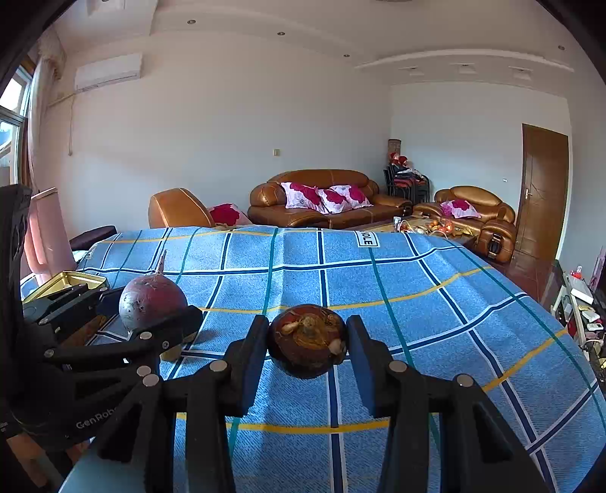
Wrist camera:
The brown bulb at pixel x=309, y=340 lies at a distance from point x=217, y=128 of about 2.8 metres.
The camera is separated from the brown bulb at pixel x=309, y=340 by 0.1 metres.
Point x=361, y=285 and point x=195, y=107 are 2.7 metres apart.
Measured from the camera, point x=386, y=221 is 2.8 metres away.
Given point x=483, y=198 and point x=177, y=128, the farther one from the lens is point x=483, y=198.
